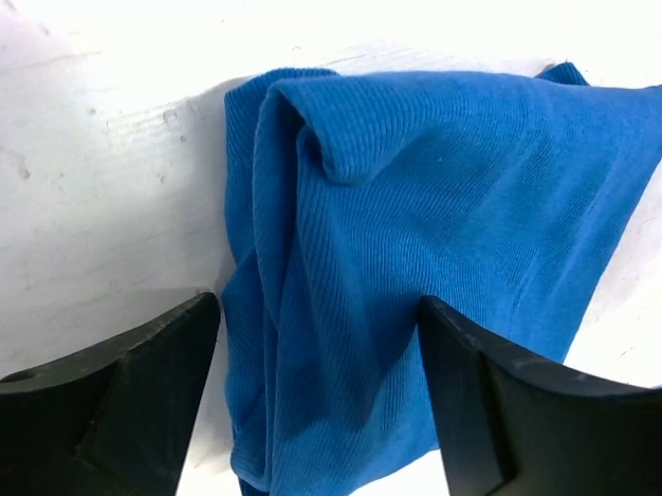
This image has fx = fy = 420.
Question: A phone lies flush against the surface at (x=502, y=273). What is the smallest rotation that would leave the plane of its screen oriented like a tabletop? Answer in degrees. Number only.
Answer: 6

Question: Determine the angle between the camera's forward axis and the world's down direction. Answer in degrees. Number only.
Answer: 36

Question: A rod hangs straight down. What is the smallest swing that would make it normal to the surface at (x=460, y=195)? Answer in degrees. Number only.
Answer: 25

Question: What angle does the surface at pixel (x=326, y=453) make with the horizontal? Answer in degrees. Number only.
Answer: 22

